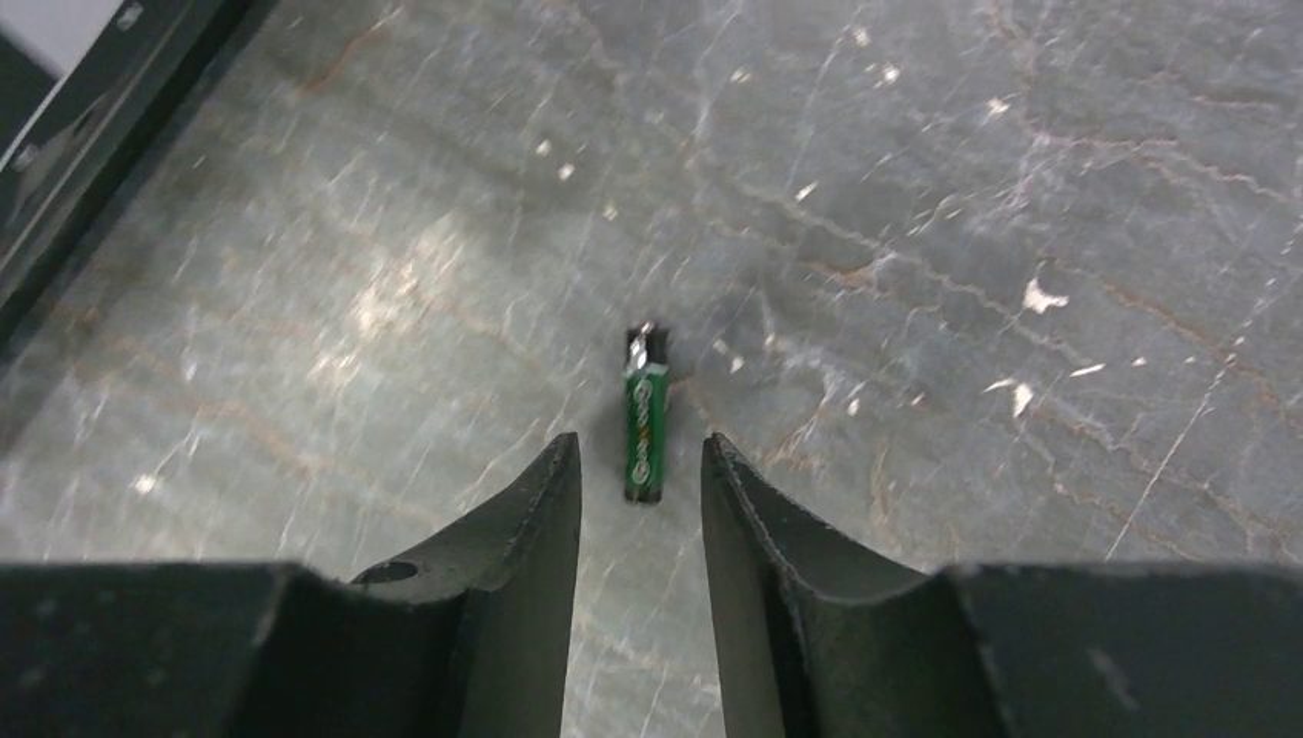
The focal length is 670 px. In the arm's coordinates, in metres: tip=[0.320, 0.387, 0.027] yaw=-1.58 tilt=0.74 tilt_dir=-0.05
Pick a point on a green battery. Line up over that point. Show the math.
Green battery: pixel (649, 337)
Where the gripper would land: (640, 434)
Gap right in the image ≈ 0.002 m
Gap up in the image ≈ 0.023 m
Image right, in the arm's axes = (cos(yaw), sin(yaw)) = (cos(-1.58), sin(-1.58)) = (-0.009, -1.000)
Image up, in the arm's axes = (-sin(yaw), cos(yaw)) = (1.000, -0.009)
Move = gap right × image right + gap up × image up = 0.002 × (-0.009, -1.000) + 0.023 × (1.000, -0.009) = (0.023, -0.002) m
Target = tip + move = (0.320, 0.387) + (0.023, -0.002) = (0.343, 0.385) m
Distance to move = √(0.023² + (-0.002)²) = 0.023 m
Lined up before moving (within 0.02 m)? 0.023 ≥ 0.02, so no
